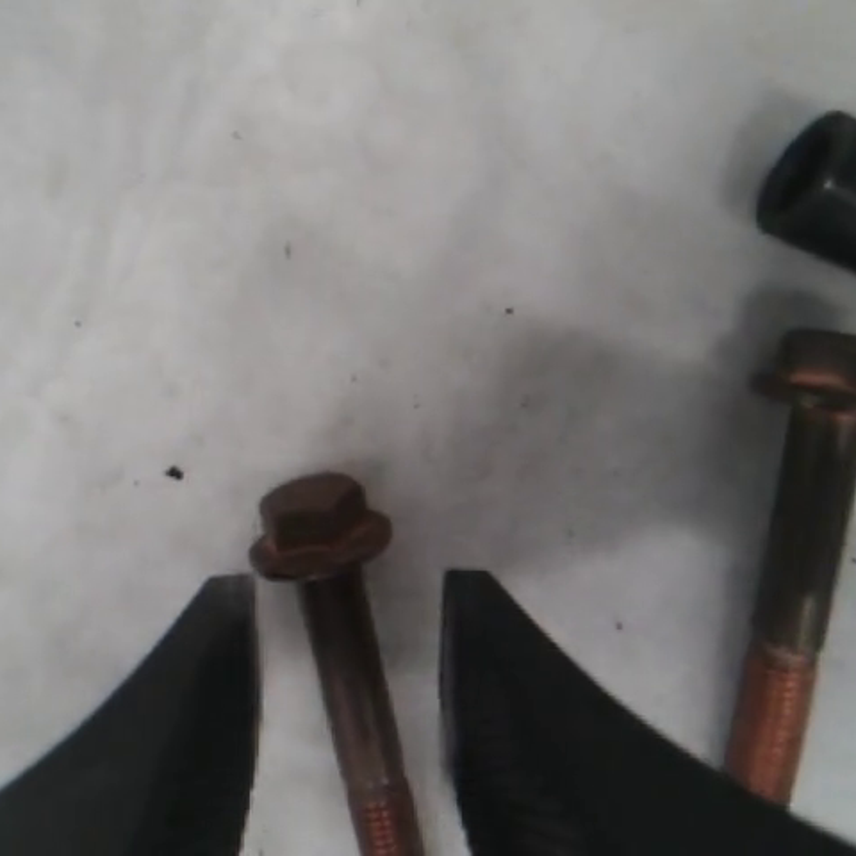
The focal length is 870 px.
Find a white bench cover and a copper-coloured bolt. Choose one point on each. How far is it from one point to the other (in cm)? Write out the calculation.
White bench cover: at (32, 268), depth ≈ 13.0 cm
Copper-coloured bolt: at (343, 689), depth ≈ 12.9 cm
Offset across the image ≈ 7.8 cm
Depth offset = 13.0 - 12.9 = 0.1 cm
Straight-line distance = sqrt(offset across the image^2 + depth offset^2) = sqrt(7.8^2 + 0.1^2) = 7.8 cm
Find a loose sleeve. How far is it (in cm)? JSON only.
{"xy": [844, 195], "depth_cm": 11.5}
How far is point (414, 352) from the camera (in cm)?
13.2
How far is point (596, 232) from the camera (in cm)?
12.9
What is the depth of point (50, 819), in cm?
6.5
